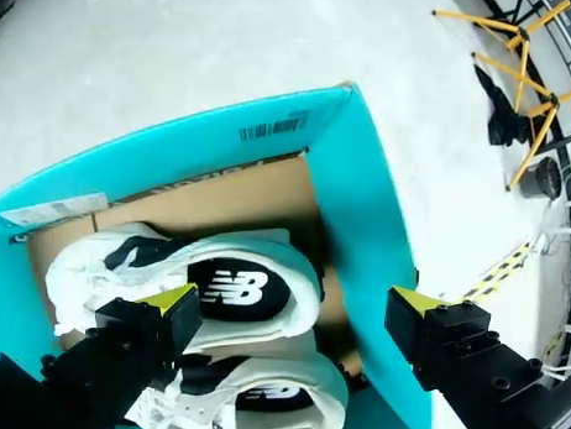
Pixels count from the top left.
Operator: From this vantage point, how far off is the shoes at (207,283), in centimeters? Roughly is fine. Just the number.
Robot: 22
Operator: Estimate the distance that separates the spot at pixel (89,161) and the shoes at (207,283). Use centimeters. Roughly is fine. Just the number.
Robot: 14
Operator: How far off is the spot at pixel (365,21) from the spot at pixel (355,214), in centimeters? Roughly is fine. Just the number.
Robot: 150
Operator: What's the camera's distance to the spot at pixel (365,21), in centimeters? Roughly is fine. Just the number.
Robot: 114
